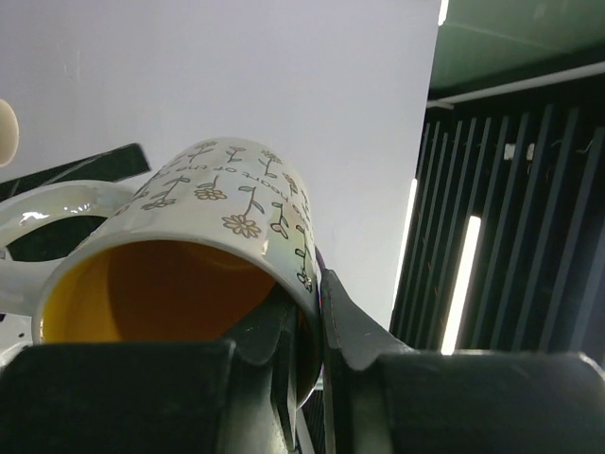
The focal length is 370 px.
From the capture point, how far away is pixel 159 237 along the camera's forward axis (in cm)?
10.0

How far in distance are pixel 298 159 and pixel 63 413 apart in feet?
2.850

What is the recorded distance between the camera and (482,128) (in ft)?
8.071

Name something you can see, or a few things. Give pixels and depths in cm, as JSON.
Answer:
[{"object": "mug", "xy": [217, 217], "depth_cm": 10.9}]

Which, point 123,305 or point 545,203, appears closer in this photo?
point 123,305

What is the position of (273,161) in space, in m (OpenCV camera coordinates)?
(-0.015, -0.029, 0.162)

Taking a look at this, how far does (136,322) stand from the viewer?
154 mm

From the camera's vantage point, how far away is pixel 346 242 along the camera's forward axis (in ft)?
3.101

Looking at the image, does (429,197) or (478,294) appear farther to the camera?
(429,197)

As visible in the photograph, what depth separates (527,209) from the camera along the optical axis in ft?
6.599

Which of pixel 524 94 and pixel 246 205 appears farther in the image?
pixel 524 94

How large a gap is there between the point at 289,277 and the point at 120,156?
195 mm

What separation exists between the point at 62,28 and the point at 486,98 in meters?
2.262

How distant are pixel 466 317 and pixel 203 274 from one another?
8.186 ft

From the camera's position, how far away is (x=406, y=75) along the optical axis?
0.891 m

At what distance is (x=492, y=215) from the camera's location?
2300 millimetres

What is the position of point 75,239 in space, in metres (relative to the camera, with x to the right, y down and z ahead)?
(-0.154, 0.008, 0.242)

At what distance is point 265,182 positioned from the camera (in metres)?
0.140
